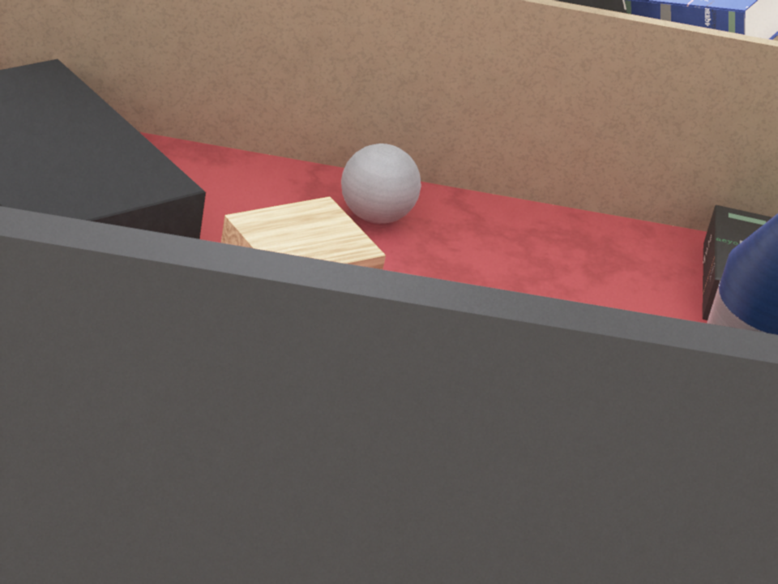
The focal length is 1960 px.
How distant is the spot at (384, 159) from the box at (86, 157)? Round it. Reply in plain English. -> distance from the box at (86, 157) to the spot at (384, 159) is roughly 16 cm
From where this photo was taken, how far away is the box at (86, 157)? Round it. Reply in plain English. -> Judging by eye, the box at (86, 157) is 99 cm from the camera.
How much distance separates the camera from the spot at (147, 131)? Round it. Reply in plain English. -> From the viewpoint of this photo, the spot at (147, 131) is 110 cm away.
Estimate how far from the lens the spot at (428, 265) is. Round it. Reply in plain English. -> From the viewpoint of this photo, the spot at (428, 265) is 103 cm away.
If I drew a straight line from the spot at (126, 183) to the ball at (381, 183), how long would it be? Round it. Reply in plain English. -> Taking depth into account, the spot at (126, 183) and the ball at (381, 183) are 14 cm apart.
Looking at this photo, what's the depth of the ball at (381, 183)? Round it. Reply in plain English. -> Looking through the camera, the ball at (381, 183) is about 103 cm away.
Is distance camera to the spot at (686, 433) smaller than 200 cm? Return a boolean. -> true
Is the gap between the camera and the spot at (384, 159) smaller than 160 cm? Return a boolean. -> true
